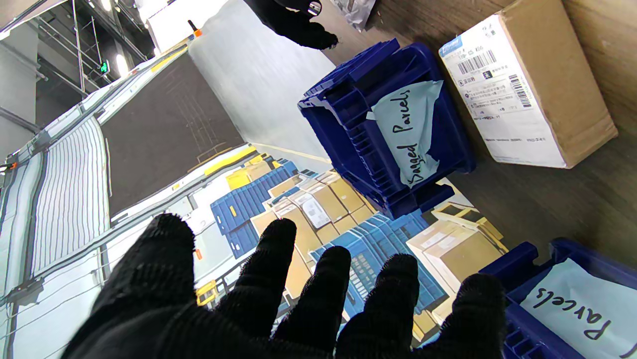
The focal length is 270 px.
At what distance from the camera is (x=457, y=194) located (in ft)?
1.796

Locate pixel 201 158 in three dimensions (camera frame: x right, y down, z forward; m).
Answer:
(-0.282, -0.068, 0.735)

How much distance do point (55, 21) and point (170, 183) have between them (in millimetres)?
4624

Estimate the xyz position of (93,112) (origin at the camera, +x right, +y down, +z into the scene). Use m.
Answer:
(-0.742, -0.249, 0.946)

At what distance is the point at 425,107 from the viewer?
34.3 cm

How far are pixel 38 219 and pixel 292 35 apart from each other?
0.877 m

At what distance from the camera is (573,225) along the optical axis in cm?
29.8

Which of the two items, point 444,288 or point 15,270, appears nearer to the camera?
point 444,288

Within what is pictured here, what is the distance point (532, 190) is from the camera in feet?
1.057

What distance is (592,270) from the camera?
0.884 feet

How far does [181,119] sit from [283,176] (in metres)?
0.406

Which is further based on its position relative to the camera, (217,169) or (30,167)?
(30,167)

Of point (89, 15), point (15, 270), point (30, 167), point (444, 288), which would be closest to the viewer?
point (444, 288)

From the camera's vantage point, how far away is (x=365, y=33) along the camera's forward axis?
0.456 metres

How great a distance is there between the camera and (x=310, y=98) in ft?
1.438

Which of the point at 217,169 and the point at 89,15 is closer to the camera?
the point at 217,169

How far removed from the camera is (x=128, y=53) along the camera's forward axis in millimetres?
4385

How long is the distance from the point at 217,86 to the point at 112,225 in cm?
49.3

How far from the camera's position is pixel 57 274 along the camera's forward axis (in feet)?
2.107

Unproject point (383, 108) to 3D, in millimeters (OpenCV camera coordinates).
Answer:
(97, -94, 340)

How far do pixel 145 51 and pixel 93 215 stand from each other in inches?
184.76

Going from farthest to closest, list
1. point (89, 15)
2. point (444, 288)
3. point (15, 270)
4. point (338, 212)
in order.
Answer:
point (89, 15)
point (15, 270)
point (338, 212)
point (444, 288)

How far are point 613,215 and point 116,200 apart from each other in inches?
36.78
